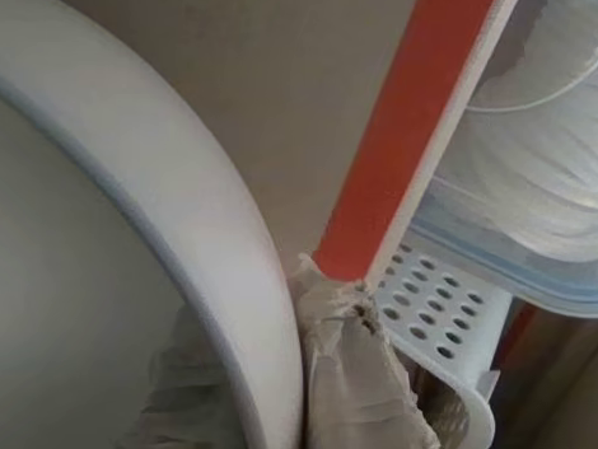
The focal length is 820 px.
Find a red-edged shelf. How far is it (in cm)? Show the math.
Location: (426, 76)
Opposite edges: (391, 61), (471, 93)
Apparent span = sqrt((471 - 391)^2 + (93 - 61)^2) = 86 px
True span: about 1.2 cm
Depth = focal length * true span / apparent span = 820 * 1.2 / 86 = 11.4 cm
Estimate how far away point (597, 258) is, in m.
0.314
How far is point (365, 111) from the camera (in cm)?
12.1
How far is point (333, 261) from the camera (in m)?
0.136
